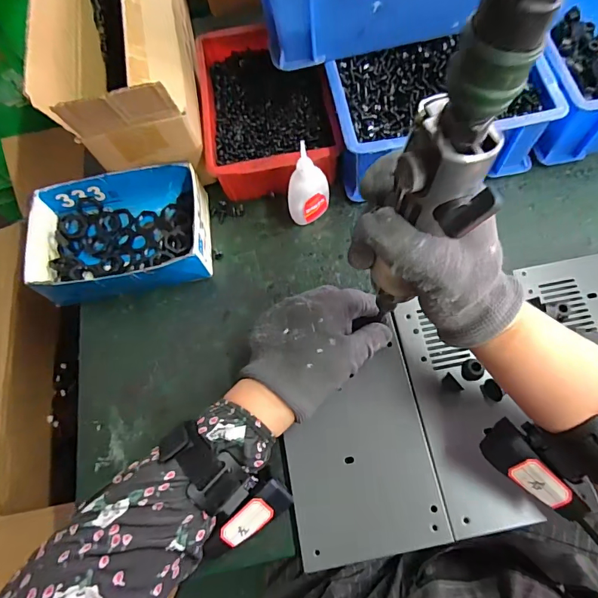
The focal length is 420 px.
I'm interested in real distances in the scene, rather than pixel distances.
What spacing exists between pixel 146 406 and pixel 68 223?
0.709 ft

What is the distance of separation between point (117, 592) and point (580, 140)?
0.538 m

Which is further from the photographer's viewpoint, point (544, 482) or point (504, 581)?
point (504, 581)

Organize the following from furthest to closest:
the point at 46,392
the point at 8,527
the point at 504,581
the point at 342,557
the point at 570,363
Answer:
the point at 46,392, the point at 8,527, the point at 504,581, the point at 342,557, the point at 570,363

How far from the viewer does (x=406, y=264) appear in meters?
0.210

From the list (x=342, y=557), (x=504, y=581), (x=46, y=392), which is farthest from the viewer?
(x=46, y=392)

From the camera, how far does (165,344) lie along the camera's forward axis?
15.96 inches

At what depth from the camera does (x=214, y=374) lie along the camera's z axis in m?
0.394

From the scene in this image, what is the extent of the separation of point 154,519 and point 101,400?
16.1cm

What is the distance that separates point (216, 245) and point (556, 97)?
0.348 m

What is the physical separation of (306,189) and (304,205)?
0.95 inches

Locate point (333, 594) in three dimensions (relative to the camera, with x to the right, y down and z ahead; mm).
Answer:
(32, 267, 381)

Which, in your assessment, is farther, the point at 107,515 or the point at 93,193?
the point at 93,193

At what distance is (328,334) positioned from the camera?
312 millimetres

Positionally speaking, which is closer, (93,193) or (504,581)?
(504,581)

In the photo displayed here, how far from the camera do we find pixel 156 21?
1.361ft

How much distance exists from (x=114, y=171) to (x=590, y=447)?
0.452 metres

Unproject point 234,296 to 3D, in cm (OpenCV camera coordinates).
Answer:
(-6.3, -0.4, 41.8)

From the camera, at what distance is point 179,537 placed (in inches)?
10.53

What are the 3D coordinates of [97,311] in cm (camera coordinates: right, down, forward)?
(-19.6, 1.2, 41.8)

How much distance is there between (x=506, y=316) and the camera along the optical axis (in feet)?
0.783

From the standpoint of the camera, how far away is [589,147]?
1.390ft

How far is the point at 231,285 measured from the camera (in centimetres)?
42.2
